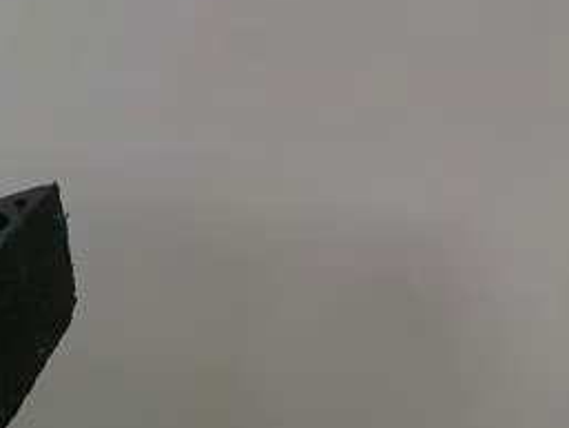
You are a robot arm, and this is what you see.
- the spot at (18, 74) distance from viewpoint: 40.7 centimetres
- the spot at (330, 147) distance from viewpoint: 36.2 centimetres
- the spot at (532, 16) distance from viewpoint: 39.8 centimetres
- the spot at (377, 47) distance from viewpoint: 39.4 centimetres
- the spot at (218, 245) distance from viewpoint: 33.9 centimetres
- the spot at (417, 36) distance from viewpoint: 39.7 centimetres
